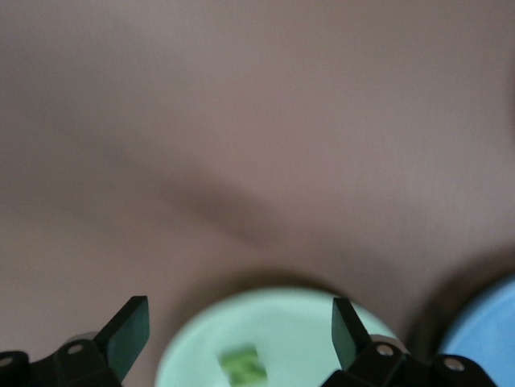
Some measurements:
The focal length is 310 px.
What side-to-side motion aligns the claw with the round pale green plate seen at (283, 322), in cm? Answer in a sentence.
The lateral move that lines the hand up with the round pale green plate seen at (283, 322) is 2.9 cm right.
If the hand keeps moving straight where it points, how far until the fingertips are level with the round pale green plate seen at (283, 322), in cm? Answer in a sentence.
The axial distance from the jaws to the round pale green plate seen at (283, 322) is 7.5 cm.
